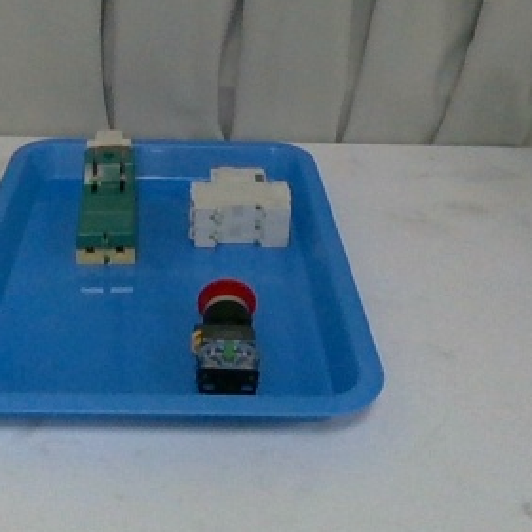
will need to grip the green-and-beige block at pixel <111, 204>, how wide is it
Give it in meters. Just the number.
0.042
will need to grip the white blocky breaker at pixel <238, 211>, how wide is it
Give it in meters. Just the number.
0.075
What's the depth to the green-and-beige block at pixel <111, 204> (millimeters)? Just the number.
581
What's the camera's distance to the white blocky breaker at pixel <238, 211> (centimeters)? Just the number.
57.7
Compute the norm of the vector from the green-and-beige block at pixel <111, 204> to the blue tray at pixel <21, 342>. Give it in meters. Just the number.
0.134
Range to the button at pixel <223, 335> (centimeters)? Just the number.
45.4
